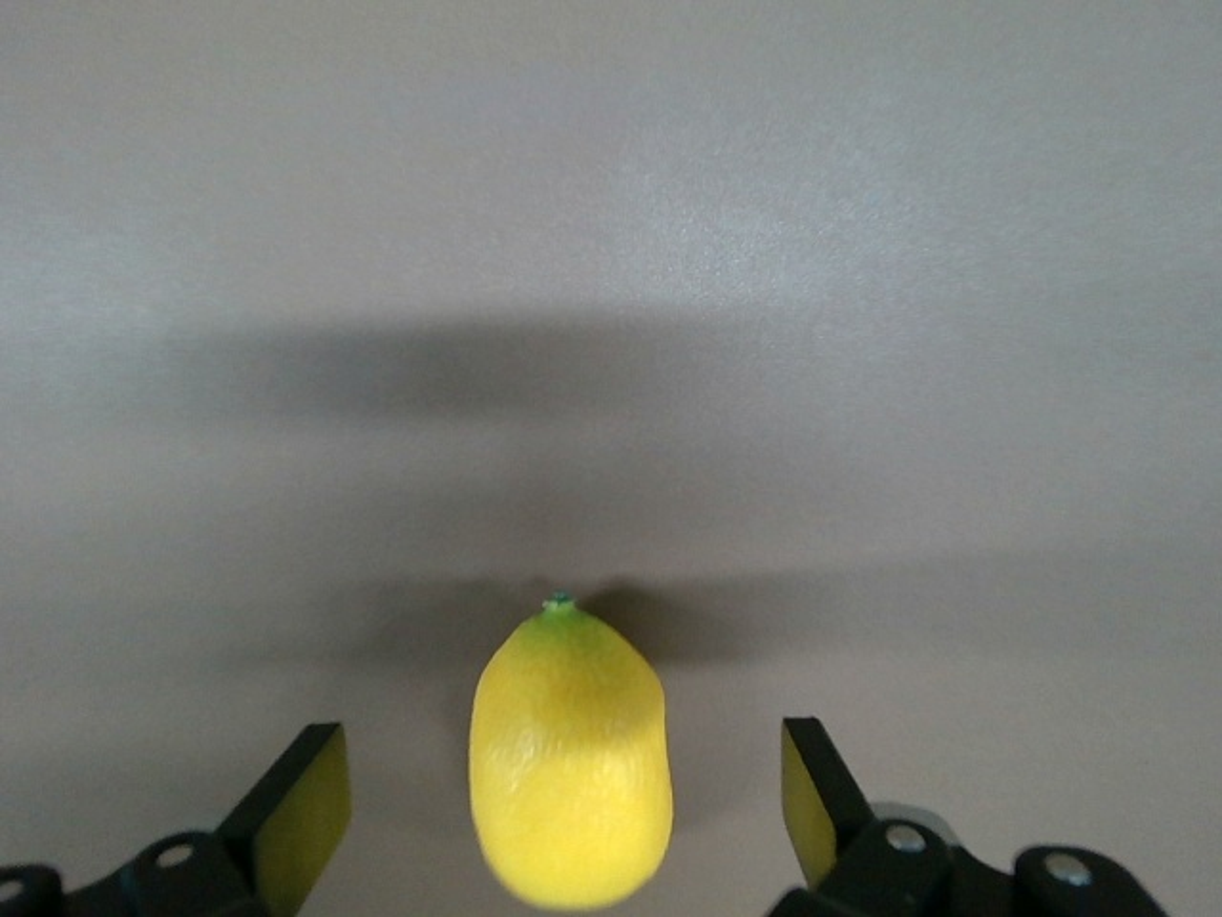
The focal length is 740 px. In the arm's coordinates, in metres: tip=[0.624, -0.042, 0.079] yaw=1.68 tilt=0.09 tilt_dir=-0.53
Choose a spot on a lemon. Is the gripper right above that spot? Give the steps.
Lemon: at (569, 755)
Spot straight below the gripper: (585, 638)
Gap right in the picture ~ -0.004 m
Gap up in the picture ~ -0.023 m
Picture right, in the arm's axes = (cos(yaw), sin(yaw)) = (cos(1.68), sin(1.68)) = (-0.109, 0.994)
Picture up, in the arm's axes = (-sin(yaw), cos(yaw)) = (-0.994, -0.109)
Move = gap right * picture right + gap up * picture up = -0.004 * (-0.109, 0.994) + (-0.023) * (-0.994, -0.109) = (0.023, -0.001) m
Goal = tip + move = (0.624, -0.042) + (0.023, -0.001) = (0.647, -0.043) m
Distance to move = sqrt(0.023**2 + (-0.001)**2) = 0.023 m
Lined up (within 0.02 m)? 0.023 >= 0.02, so no
